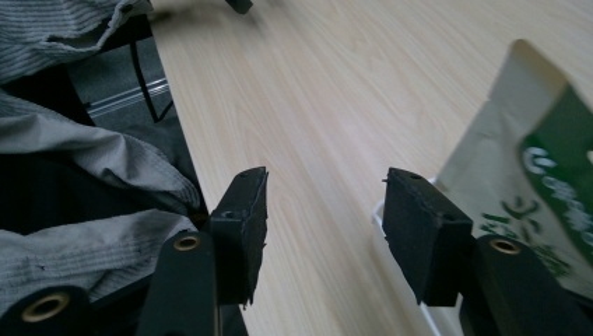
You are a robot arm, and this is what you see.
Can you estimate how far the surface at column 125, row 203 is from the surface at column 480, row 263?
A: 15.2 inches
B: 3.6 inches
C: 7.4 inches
A: 15.2 inches
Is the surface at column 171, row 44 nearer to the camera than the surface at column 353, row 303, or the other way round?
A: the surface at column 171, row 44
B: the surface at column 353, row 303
B: the surface at column 353, row 303
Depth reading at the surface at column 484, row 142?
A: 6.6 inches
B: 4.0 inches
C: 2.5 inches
A: 6.6 inches
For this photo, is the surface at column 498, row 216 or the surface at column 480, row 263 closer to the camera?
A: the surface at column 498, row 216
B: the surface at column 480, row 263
B: the surface at column 480, row 263
